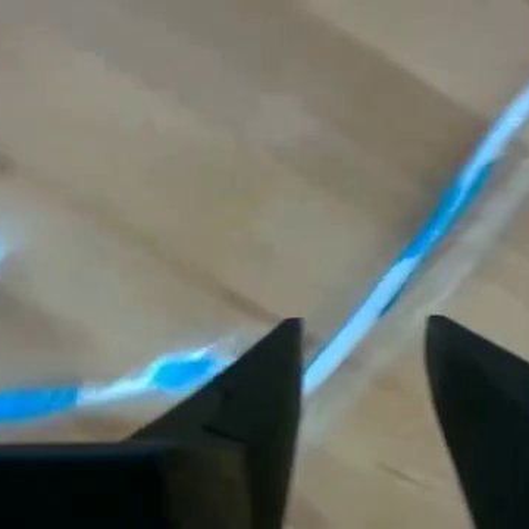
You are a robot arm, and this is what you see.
the wrapped blue toothbrush @ (450, 221) relative to the jaws, all three axes please
Measure in centimeters. Number only. Use signs: + is right and up and forward.
(3, 1, 6)

